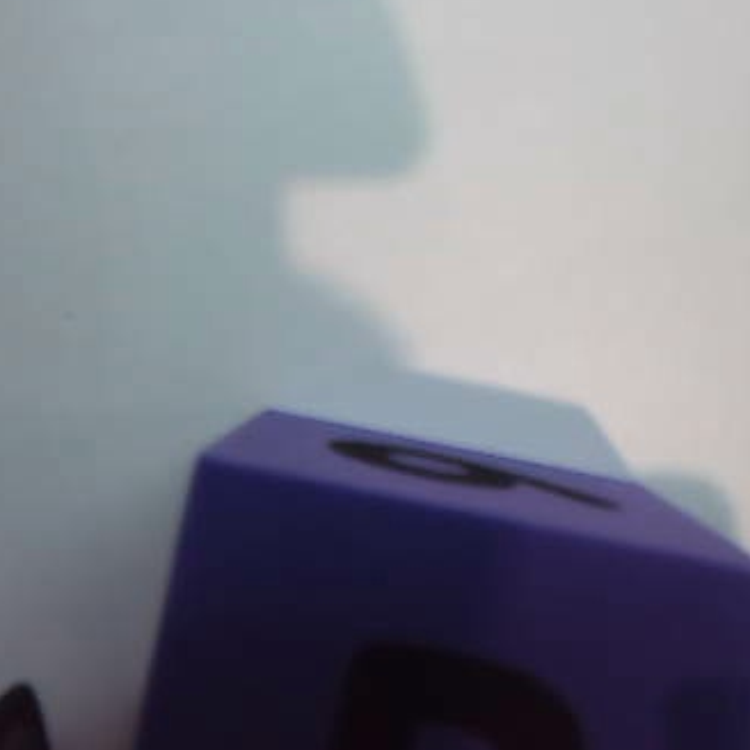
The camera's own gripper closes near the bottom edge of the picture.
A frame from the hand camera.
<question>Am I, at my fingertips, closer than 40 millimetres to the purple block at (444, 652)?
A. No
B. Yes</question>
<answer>B.</answer>
